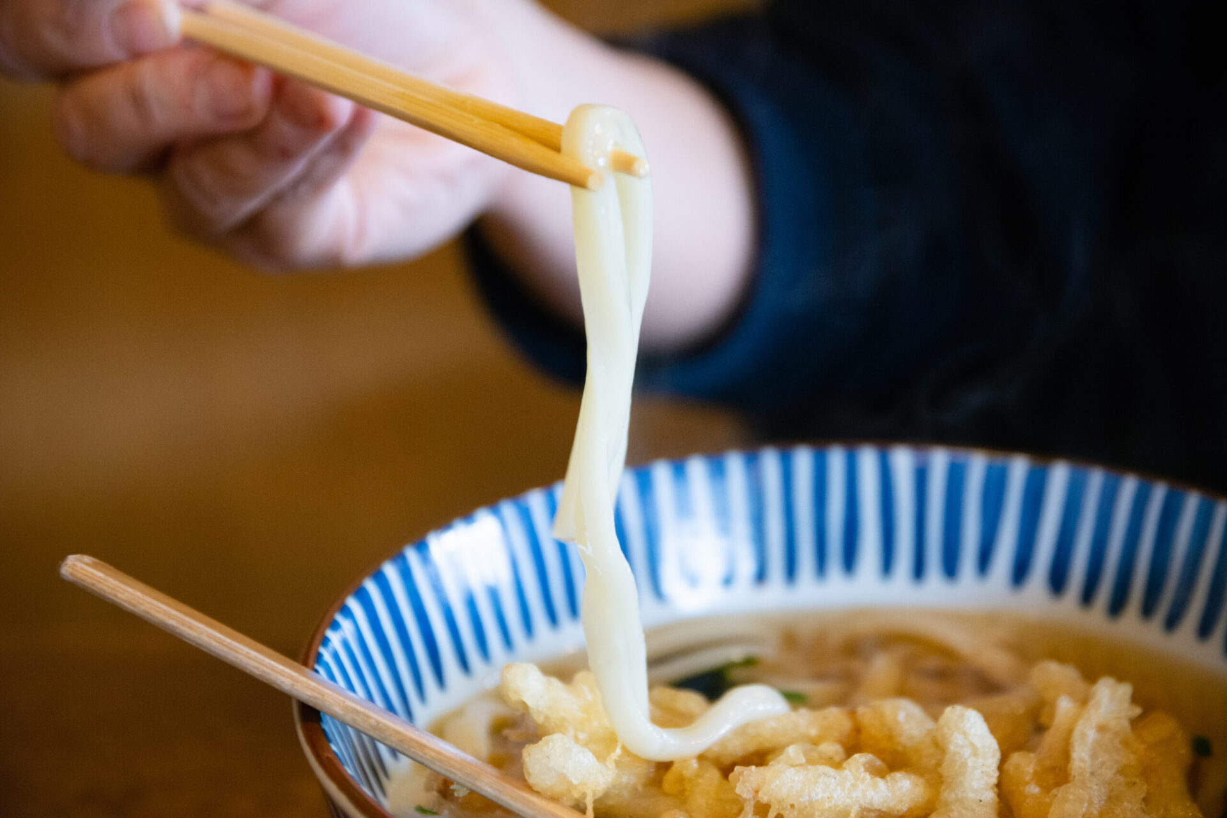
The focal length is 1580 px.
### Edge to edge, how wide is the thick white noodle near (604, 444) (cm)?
0.9 cm

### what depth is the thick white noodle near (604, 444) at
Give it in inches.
11.9 in

